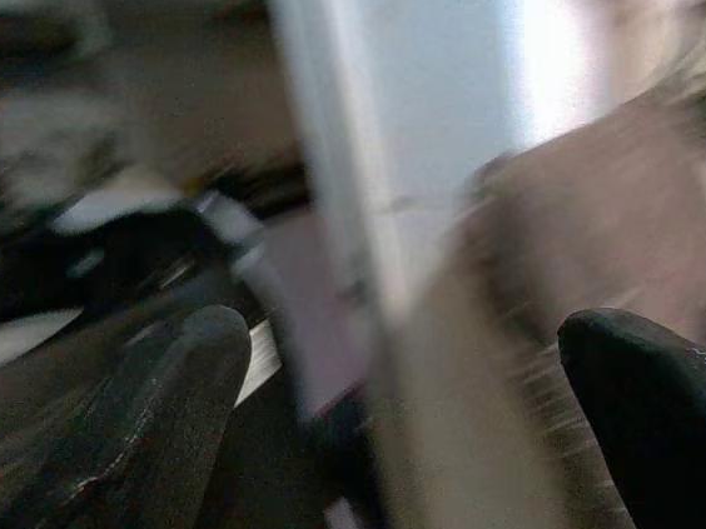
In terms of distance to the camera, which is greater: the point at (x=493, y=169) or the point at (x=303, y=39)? The point at (x=303, y=39).
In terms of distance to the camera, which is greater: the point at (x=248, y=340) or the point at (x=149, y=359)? The point at (x=248, y=340).
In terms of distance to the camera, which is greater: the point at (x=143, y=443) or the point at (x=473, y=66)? The point at (x=473, y=66).
